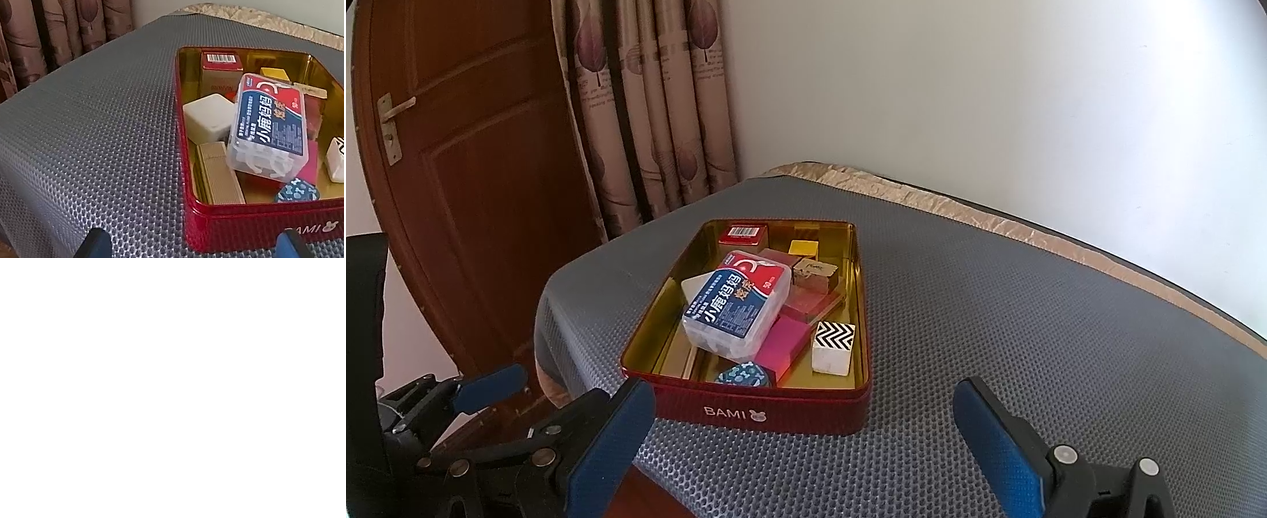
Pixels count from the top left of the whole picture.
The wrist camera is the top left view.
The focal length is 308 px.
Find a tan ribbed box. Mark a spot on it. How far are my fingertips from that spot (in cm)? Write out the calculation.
Where the fingertips would meet: at (192, 227), depth ≈ 13.1 cm
Tan ribbed box: at (219, 174), depth ≈ 23.9 cm
Forward = object depth − fingertip depth = 23.9 − 13.1 = 10.8 cm
Right of the fingertips ≈ 2.1 cm
Down from the fingertips ≈ -1.4 cm
Distance = √(forward² + right² + down²) = √(10.8² + 2.1² + (-1.4)²) = 11.1 cm
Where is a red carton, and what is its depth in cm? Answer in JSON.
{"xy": [221, 61], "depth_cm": 33.8}
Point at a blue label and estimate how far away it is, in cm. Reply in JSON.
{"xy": [269, 129], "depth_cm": 23.0}
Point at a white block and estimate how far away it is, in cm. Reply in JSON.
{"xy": [209, 116], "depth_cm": 27.9}
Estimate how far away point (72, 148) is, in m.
0.293
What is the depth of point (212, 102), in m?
0.297
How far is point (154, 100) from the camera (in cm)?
35.5
